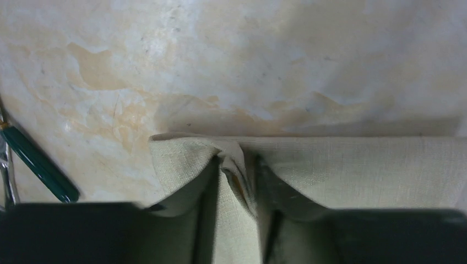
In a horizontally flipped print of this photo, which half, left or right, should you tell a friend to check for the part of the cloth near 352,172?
Left.

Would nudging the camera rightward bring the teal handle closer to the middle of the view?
No.

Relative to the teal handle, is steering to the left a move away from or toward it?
Toward.

